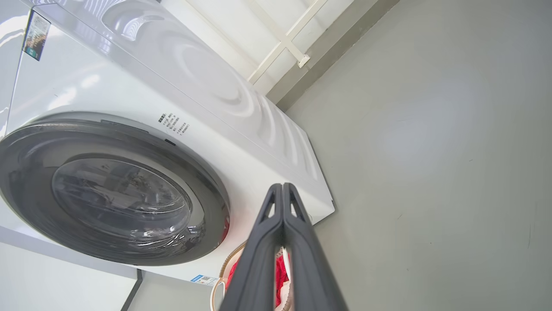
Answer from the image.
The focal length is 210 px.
Depth to point (265, 17), please. Point (265, 17) sits 109.8 centimetres from the camera.
How far does the camera sit from point (258, 198)? The distance from the camera to point (258, 198) comes out to 54.3 centimetres.
how far point (258, 198) from point (265, 17) The distance separating point (258, 198) and point (265, 17) is roughly 103.6 centimetres.
i need the depth for point (449, 223) The picture puts point (449, 223) at a depth of 41.8 centimetres.
Estimate the camera's range to point (99, 118). From where the picture was taken, point (99, 118) is about 36.5 centimetres away.
How much distance lies between point (393, 243) and point (253, 69), point to point? The straight-line distance between point (393, 243) and point (253, 69) is 122.3 centimetres.
what depth is point (393, 243) at Seen from the camera, point (393, 243) lies at a depth of 48.1 centimetres.
